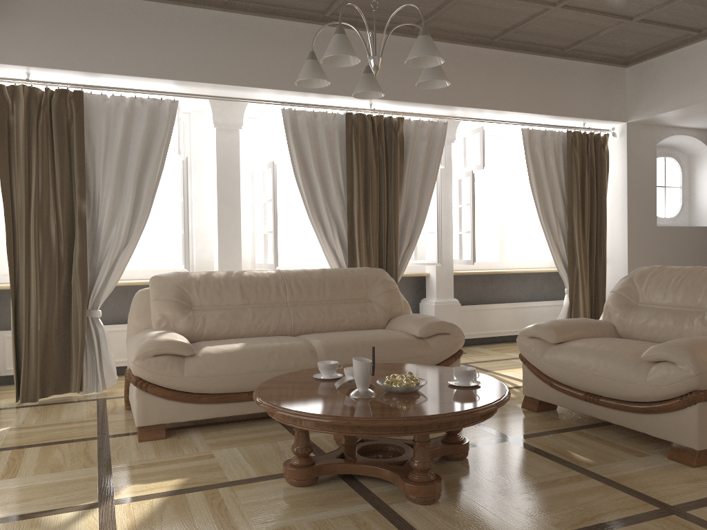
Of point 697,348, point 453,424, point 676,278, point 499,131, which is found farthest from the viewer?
point 499,131

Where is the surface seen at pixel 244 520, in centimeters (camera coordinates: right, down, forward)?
(-41, 97, 231)

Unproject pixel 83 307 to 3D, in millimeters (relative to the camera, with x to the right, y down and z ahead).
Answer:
(-1926, 303, 4374)

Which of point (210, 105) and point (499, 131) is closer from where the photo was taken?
point (210, 105)

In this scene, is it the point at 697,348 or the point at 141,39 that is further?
the point at 141,39

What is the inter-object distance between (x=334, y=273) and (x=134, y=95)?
1.99 m

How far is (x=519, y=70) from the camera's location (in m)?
5.71

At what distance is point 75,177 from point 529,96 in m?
4.02

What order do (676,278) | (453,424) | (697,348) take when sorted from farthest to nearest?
(676,278)
(697,348)
(453,424)

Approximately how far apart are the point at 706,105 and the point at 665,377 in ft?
12.2

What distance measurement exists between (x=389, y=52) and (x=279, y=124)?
1164 millimetres

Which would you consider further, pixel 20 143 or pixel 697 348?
pixel 20 143

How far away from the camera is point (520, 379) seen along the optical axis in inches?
189

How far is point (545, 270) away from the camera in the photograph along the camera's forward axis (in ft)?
21.9

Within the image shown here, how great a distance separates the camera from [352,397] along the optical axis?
2594 millimetres

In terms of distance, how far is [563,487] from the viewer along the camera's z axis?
259cm

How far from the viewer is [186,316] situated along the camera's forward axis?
3892mm

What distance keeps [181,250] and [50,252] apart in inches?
52.1

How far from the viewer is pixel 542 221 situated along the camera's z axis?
19.9ft

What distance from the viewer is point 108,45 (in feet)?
14.2

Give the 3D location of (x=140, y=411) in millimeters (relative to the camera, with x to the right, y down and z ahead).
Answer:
(-1155, 796, 3321)

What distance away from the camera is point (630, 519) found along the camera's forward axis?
89.6 inches

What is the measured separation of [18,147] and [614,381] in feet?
13.3
